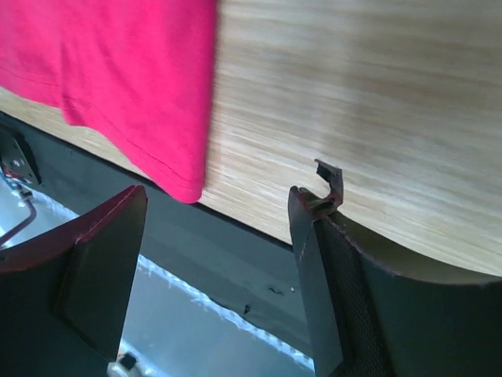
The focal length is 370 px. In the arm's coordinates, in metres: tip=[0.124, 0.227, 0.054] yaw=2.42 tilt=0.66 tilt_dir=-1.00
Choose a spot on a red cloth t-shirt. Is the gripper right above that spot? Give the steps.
Red cloth t-shirt: at (92, 17)
Going straight down, the gripper lands at: (271, 141)
Error right in the picture ≈ -0.109 m
Error up in the picture ≈ 0.037 m
Picture right, in the arm's axes = (cos(yaw), sin(yaw)) = (cos(2.42), sin(2.42)) = (-0.751, 0.661)
Picture up, in the arm's axes = (-sin(yaw), cos(yaw)) = (-0.661, -0.751)
Move = error right × picture right + error up × picture up = -0.109 × (-0.751, 0.661) + 0.037 × (-0.661, -0.751) = (0.057, -0.100) m
Target = tip + move = (0.124, 0.227) + (0.057, -0.100) = (0.181, 0.127) m
Distance to move = √(0.057² + (-0.100)²) = 0.115 m
Lined up (within 0.02 m)? 0.115 ≥ 0.02, so no
